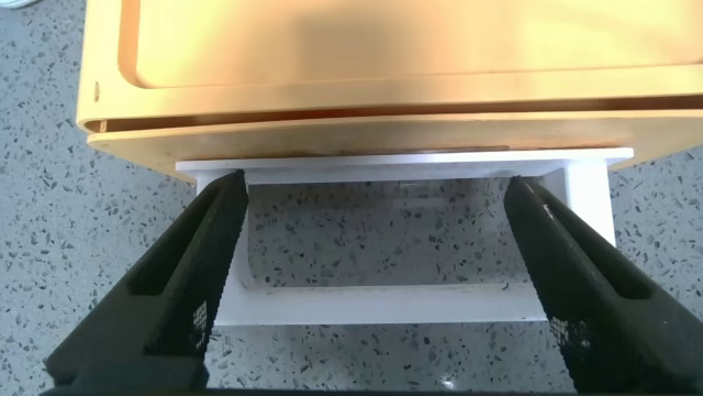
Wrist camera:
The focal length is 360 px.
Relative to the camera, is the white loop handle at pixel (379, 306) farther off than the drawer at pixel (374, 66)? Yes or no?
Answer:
yes
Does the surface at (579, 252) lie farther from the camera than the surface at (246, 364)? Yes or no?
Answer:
no
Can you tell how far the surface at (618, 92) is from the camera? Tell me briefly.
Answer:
I'd say 9.0 cm.
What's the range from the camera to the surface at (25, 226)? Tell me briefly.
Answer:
Roughly 17.2 cm.
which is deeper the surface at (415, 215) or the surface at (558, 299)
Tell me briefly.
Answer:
The surface at (415, 215).
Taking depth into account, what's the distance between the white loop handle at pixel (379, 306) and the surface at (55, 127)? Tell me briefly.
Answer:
About 18.3 cm apart.
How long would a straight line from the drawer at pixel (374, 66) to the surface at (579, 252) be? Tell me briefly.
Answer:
I get 7.0 cm.
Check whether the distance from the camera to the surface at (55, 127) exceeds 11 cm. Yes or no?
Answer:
yes
